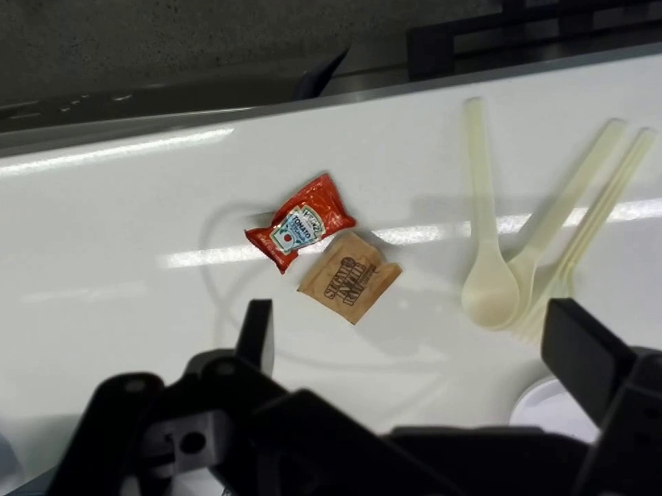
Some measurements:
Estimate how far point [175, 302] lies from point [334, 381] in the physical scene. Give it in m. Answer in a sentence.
The actual distance between point [334, 381] and point [175, 302] is close to 0.134 m.
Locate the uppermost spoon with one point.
[485, 227]
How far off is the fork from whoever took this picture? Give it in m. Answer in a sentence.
The estimated depth of the fork from the camera is 0.309 m.
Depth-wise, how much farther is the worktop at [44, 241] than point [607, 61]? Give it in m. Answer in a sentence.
Relative to point [607, 61], the worktop at [44, 241] is further back by 0.073 m.
